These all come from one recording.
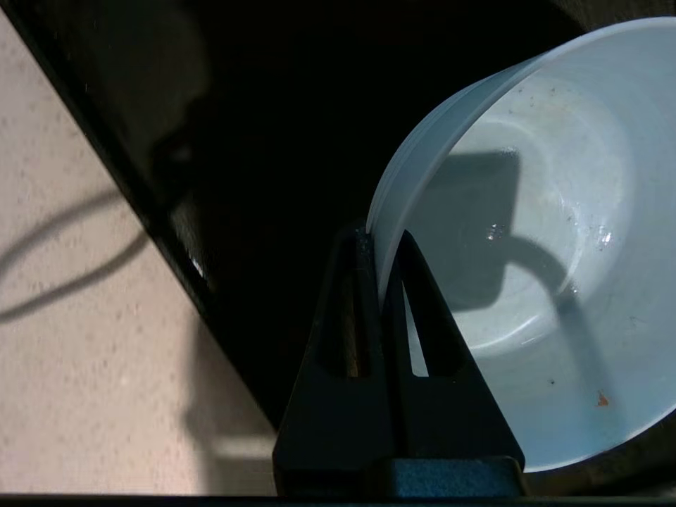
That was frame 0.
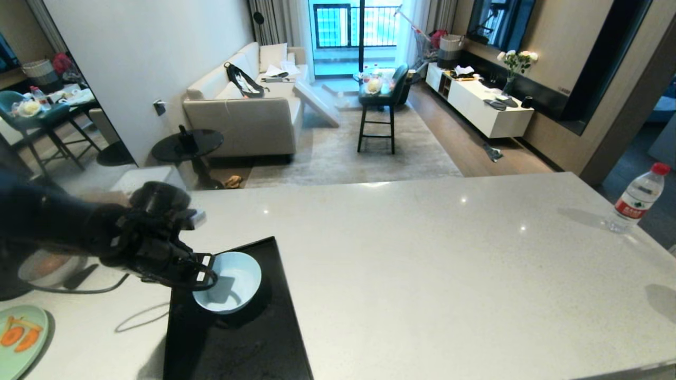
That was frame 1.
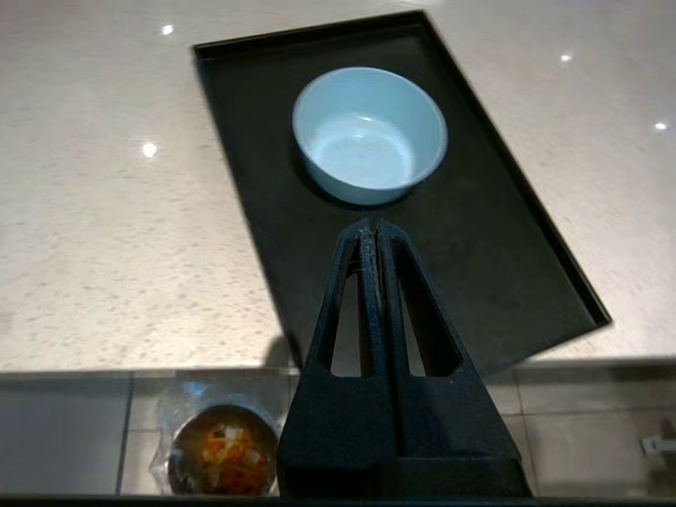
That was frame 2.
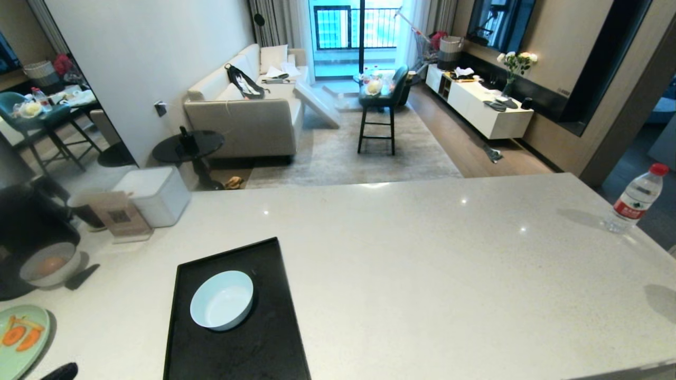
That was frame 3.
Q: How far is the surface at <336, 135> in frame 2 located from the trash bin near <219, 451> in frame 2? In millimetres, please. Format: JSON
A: {"estimate_mm": 646}
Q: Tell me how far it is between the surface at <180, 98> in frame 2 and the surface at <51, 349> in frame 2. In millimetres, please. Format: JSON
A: {"estimate_mm": 237}
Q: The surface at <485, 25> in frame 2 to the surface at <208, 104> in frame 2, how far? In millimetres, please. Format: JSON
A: {"estimate_mm": 328}
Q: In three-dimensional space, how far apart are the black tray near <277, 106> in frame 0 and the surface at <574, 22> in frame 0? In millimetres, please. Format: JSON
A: {"estimate_mm": 125}
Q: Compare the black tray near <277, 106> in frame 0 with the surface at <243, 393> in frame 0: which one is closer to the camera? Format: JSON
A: {"estimate": "black tray near <277, 106> in frame 0"}
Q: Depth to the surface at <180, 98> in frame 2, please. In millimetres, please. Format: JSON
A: {"estimate_mm": 412}
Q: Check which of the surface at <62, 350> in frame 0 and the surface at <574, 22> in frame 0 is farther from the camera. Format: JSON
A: {"estimate": "surface at <62, 350> in frame 0"}
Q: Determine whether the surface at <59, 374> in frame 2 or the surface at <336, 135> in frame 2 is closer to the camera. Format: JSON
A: {"estimate": "surface at <59, 374> in frame 2"}
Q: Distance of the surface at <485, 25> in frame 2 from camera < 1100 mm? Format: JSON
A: {"estimate": true}
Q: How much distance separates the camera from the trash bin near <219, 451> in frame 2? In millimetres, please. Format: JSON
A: {"estimate_mm": 809}
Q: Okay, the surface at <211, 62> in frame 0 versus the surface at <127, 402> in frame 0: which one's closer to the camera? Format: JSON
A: {"estimate": "surface at <211, 62> in frame 0"}
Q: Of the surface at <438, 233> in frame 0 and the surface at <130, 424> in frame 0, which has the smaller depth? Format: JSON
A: {"estimate": "surface at <438, 233> in frame 0"}
